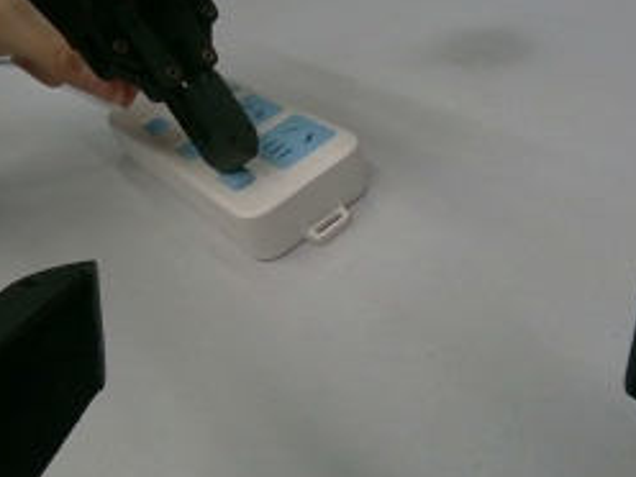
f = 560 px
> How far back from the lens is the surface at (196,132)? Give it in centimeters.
23.7 cm
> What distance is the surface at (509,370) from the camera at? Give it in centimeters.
19.0 cm
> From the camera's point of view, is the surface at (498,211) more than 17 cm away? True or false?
true
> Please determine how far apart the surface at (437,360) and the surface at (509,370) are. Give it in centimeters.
2.4 cm
